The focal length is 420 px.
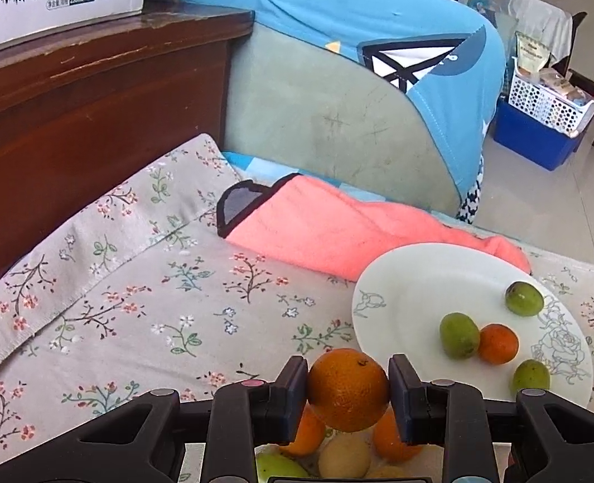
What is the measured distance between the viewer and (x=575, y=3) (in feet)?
10.24

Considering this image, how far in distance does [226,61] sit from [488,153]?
1.40 metres

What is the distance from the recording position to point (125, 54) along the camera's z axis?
0.30m

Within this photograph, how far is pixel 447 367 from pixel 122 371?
219 mm

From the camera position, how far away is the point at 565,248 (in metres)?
1.07

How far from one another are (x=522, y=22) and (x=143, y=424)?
2.54 metres

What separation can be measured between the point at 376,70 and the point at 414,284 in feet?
0.78

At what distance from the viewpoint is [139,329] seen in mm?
274

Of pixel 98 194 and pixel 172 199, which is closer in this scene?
pixel 98 194

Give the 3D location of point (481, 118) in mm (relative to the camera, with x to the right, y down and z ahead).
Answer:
(196, -137, 407)

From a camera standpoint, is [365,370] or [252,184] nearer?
[365,370]

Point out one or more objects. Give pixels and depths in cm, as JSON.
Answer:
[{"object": "dark wooden cabinet", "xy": [44, 118], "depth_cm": 26.0}, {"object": "blue cover", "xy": [351, 46], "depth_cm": 41.7}, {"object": "plate", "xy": [406, 281], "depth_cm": 33.1}]

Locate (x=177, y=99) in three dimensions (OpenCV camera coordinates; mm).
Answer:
(-128, -148, 408)

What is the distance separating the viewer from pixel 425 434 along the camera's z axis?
94mm

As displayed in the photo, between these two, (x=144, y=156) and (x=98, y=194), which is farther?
(x=144, y=156)

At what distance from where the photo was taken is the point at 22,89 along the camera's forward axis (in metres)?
0.22

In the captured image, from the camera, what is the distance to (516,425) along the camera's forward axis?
8.1 centimetres

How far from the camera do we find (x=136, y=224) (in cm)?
34.9
